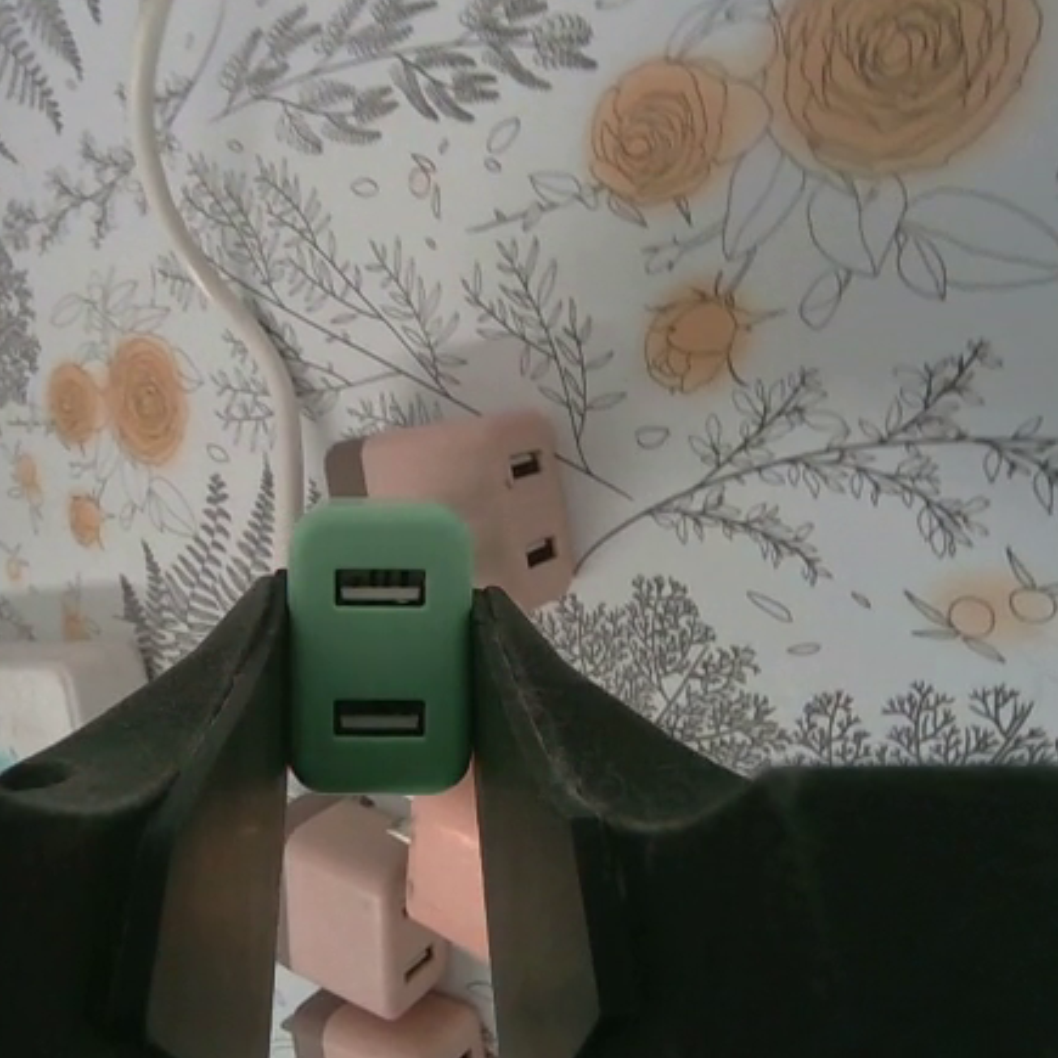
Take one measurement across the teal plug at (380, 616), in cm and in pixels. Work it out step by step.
Actual size ≈ 4.0 cm
Endpoints: (380, 502), (380, 791)
Apparent size = 791 - 502 = 289 px
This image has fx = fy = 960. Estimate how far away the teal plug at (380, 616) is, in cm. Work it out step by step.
Distance from the camera = focal length × actual size / apparent size = 960 × 4.0 / 289 = 13.3 cm
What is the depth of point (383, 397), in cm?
23.2
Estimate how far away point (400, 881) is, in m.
0.223
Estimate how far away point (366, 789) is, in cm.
13.1
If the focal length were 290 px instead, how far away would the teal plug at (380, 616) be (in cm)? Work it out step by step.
Distance from the camera = focal length × actual size / apparent size = 290 × 4.0 / 289 = 4.0 cm
